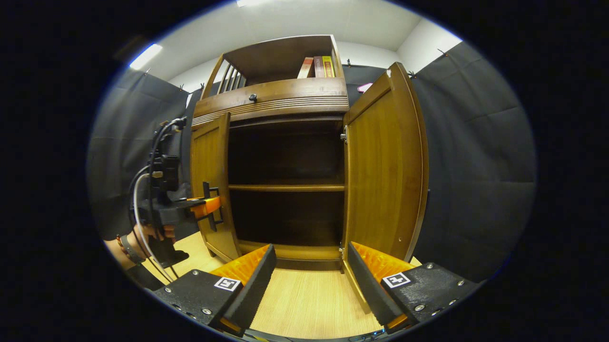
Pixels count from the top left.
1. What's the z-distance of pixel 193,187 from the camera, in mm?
377 mm
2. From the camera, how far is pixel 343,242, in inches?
15.7 in
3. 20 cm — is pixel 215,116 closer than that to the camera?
No
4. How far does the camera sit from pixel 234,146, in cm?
72.0 cm
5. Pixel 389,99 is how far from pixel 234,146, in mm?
747 mm
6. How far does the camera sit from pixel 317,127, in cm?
51.2 cm
